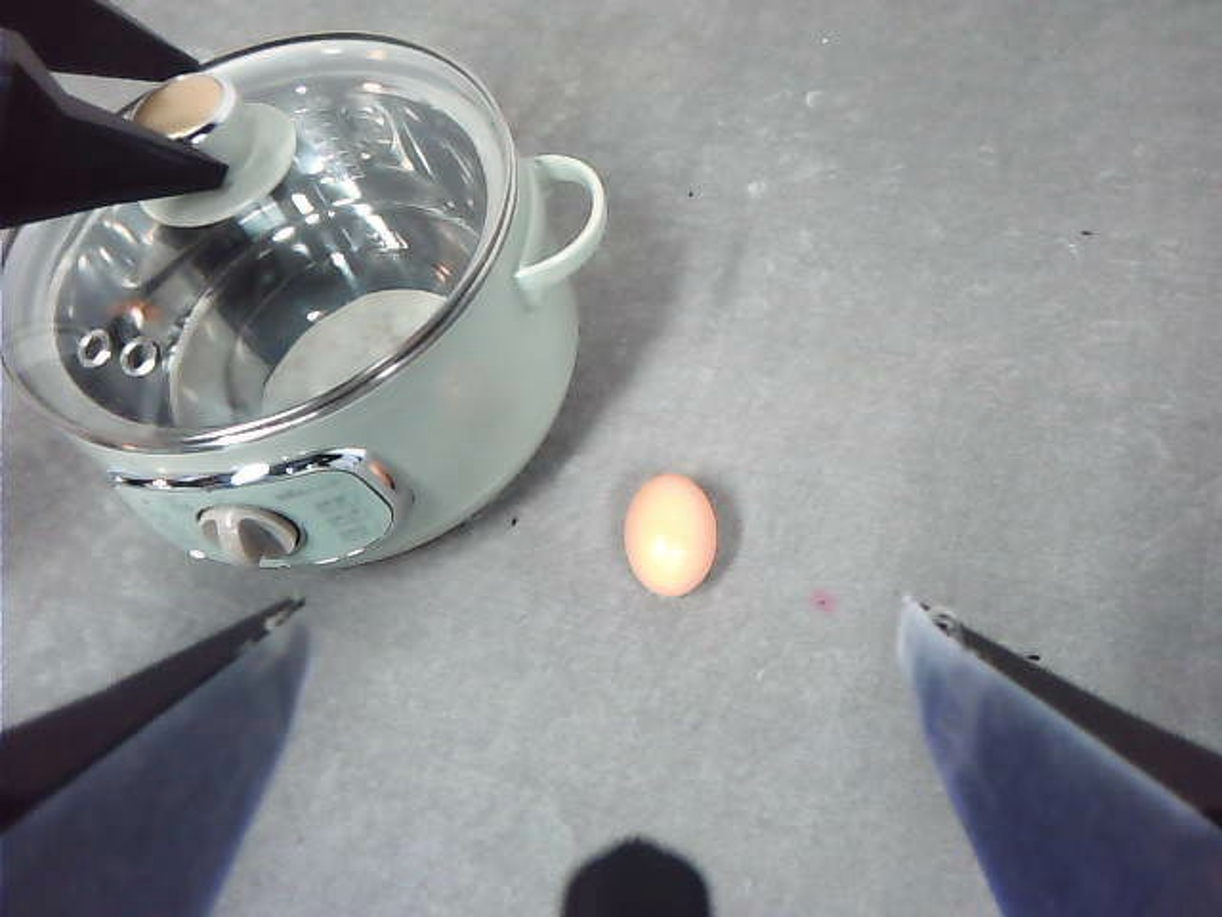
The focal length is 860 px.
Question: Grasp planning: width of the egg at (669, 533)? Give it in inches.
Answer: About 1.7 in across.

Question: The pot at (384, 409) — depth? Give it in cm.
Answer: That's 34.0 cm.

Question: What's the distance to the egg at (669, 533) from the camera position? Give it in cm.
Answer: 38.5 cm, roughly.

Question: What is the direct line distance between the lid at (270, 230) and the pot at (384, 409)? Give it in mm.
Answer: Roughly 175 mm.

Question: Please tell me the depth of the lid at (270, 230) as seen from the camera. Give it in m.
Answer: Roughly 0.452 m from the viewpoint.

